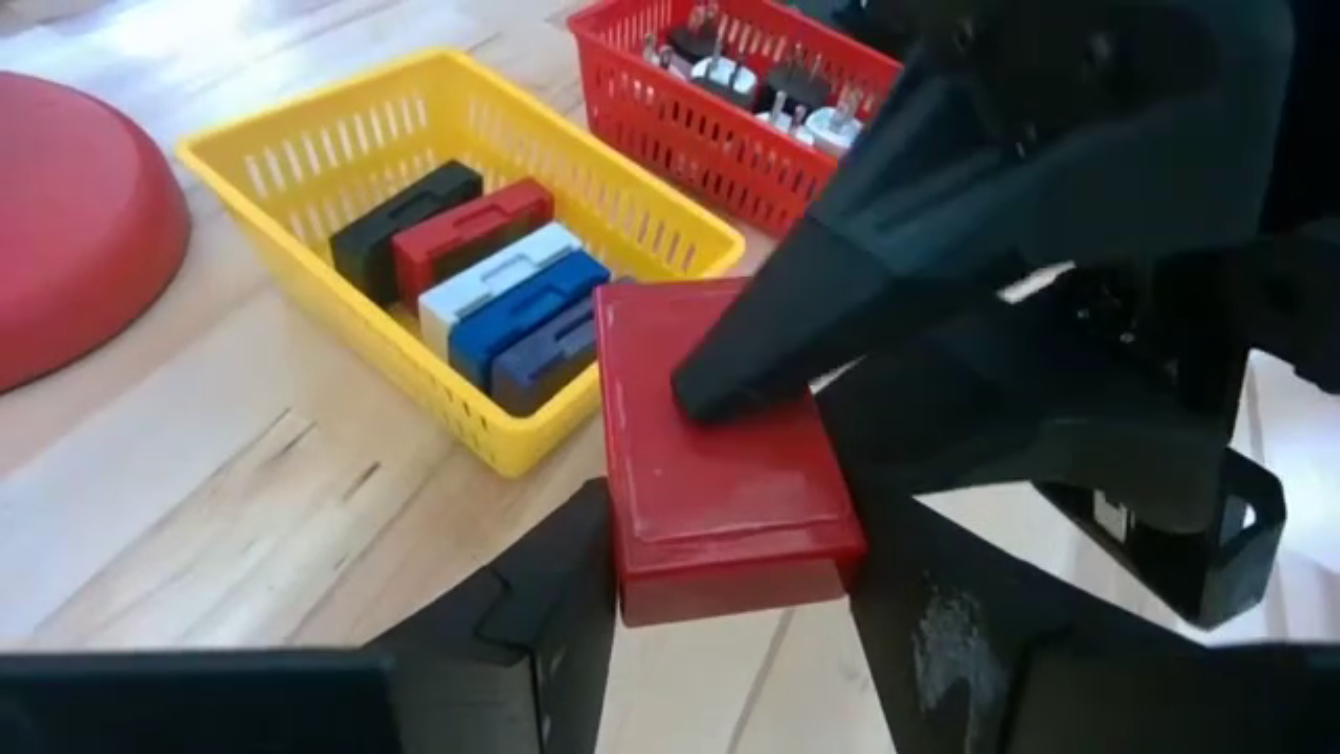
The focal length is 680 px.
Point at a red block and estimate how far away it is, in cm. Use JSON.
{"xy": [738, 526], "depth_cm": 9.2}
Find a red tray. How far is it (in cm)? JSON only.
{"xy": [696, 139], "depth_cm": 30.9}
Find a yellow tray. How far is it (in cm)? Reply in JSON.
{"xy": [304, 164], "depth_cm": 24.7}
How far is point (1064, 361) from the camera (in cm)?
11.8
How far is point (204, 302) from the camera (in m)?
0.243
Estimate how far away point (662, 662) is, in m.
0.202
